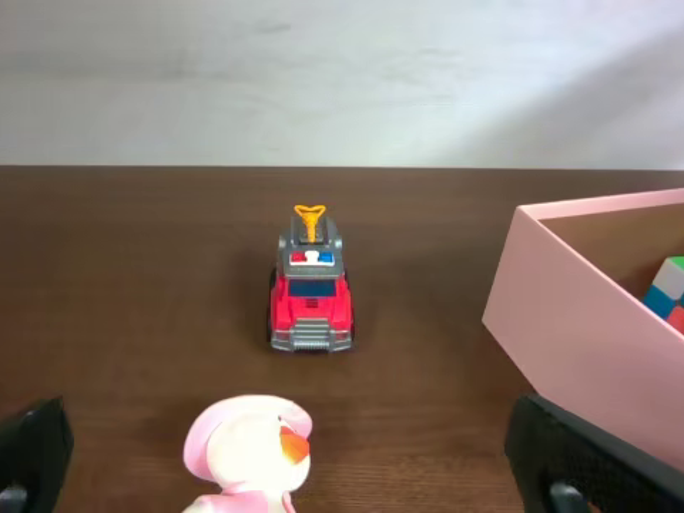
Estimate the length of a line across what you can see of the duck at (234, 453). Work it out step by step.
Real size ≈ 6.7 cm
Endpoints: (183, 453), (309, 453)
Size in pixels = 309 - 183 = 126 px
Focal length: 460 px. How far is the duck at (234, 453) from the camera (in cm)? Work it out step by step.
Distance from the camera = focal length × real size / size in pixels = 460 × 6.7 / 126 = 24.5 cm
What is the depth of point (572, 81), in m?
0.558
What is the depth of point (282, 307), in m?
0.331
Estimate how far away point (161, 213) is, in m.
0.521
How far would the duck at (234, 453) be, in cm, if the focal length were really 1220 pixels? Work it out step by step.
Distance from the camera = focal length × real size / size in pixels = 1220 × 6.7 / 126 = 64.9 cm
